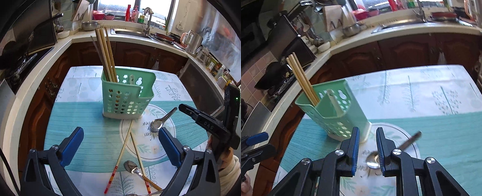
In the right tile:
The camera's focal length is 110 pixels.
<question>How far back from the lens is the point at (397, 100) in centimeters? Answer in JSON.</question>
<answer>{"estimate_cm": 38.2}</answer>
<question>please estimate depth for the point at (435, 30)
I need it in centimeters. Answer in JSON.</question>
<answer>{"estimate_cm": 57.8}</answer>
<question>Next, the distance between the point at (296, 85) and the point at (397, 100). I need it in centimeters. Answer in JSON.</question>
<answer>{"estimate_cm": 60.3}</answer>
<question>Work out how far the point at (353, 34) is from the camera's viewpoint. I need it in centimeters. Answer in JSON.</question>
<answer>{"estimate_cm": 121.2}</answer>
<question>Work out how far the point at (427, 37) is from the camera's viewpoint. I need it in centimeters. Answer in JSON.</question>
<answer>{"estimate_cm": 64.9}</answer>
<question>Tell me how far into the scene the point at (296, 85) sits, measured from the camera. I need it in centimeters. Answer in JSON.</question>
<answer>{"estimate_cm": 62.7}</answer>
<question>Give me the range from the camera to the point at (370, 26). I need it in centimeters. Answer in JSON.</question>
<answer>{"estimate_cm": 130.1}</answer>
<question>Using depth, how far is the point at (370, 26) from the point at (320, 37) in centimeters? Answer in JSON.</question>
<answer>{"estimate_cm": 68.7}</answer>
